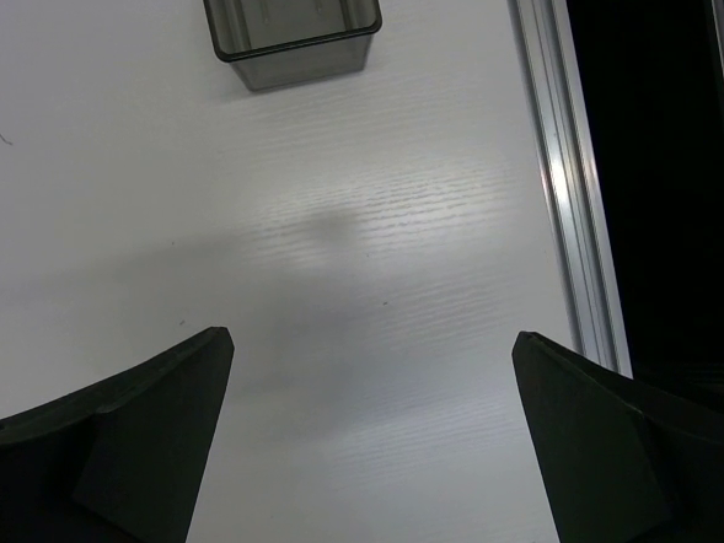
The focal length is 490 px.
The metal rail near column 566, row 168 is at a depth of 302 millimetres.
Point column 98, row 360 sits 294 millimetres from the camera.
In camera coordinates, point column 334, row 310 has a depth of 299 millimetres.
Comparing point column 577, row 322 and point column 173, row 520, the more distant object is point column 577, row 322.
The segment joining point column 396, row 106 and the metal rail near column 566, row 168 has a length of 115 millimetres.
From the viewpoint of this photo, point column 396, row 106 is 291 millimetres away.
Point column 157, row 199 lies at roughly 289 millimetres from the camera.
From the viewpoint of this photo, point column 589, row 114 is 317 millimetres away.
